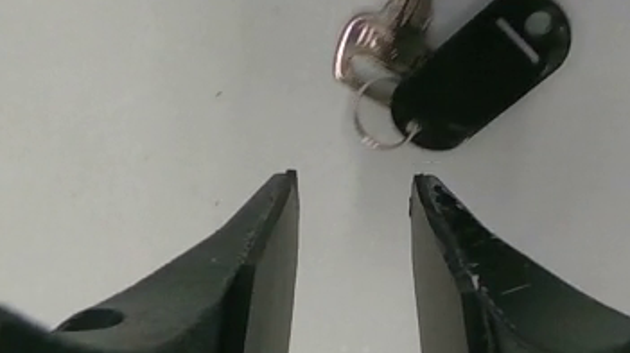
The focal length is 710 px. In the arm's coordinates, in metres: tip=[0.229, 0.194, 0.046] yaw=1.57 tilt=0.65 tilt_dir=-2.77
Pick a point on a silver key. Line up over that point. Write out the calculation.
Silver key: at (385, 38)
Going straight down, the gripper lands at: (394, 136)
Error right in the picture ≈ -0.002 m
Error up in the picture ≈ 0.025 m
Picture right, in the arm's axes = (cos(yaw), sin(yaw)) = (cos(1.57), sin(1.57)) = (0.001, 1.000)
Picture up, in the arm's axes = (-sin(yaw), cos(yaw)) = (-1.000, 0.001)
Move = error right * picture right + error up * picture up = -0.002 * (0.001, 1.000) + 0.025 * (-1.000, 0.001) = (-0.025, -0.002) m
New position = tip + move = (0.229, 0.194) + (-0.025, -0.002) = (0.204, 0.192) m
Distance to move = sqrt((-0.025)^2 + (-0.002)^2) = 0.025 m
Lined up to begin with (within 0.02 m)? 0.025 >= 0.02, so no
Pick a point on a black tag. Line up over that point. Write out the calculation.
Black tag: at (517, 42)
Going straight down, the gripper lands at: (394, 136)
Error right in the picture ≈ 0.031 m
Error up in the picture ≈ 0.026 m
Picture right, in the arm's axes = (cos(yaw), sin(yaw)) = (cos(1.57), sin(1.57)) = (0.001, 1.000)
Picture up, in the arm's axes = (-sin(yaw), cos(yaw)) = (-1.000, 0.001)
Move = error right * picture right + error up * picture up = 0.031 * (0.001, 1.000) + 0.026 * (-1.000, 0.001) = (-0.026, 0.031) m
New position = tip + move = (0.229, 0.194) + (-0.026, 0.031) = (0.203, 0.225) m
Distance to move = sqrt((-0.026)^2 + 0.031^2) = 0.040 m
Lined up to begin with (within 0.02 m)? 0.040 >= 0.02, so no
